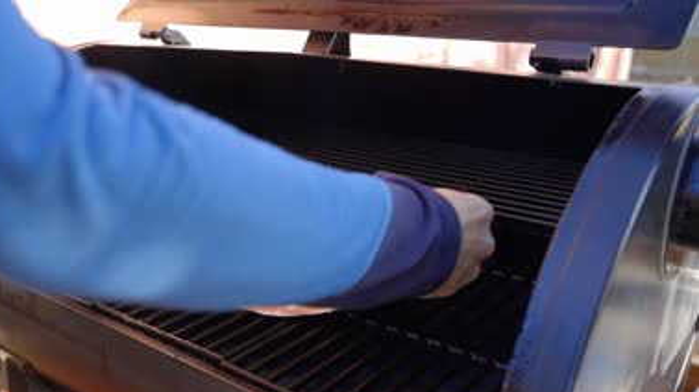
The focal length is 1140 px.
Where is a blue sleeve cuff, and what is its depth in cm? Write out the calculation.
Location: (407, 248)
Edge pixels: (368, 307), (442, 196)
Size in the image = √((442 - 368)² + (307 - 196)²) = 133 px
Real size ≈ 10.8 cm
Distance from the camera = focal length · real size / size in the image = 1140 · 10.8 / 133 = 92.6 cm
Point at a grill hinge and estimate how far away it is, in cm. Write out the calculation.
Location: (563, 58)
Edge pixels: (531, 58), (594, 56)
Size in the image = √((594 - 531)² + (58 - 56)²) = 63 px
Real size ≈ 5.9 cm
Distance from the camera = focal length · real size / size in the image = 1140 · 5.9 / 63 = 106.8 cm
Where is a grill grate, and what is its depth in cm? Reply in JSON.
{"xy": [411, 339], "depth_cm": 110.6}
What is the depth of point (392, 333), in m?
1.118
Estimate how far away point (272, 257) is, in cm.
82.4
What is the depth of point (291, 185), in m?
0.821
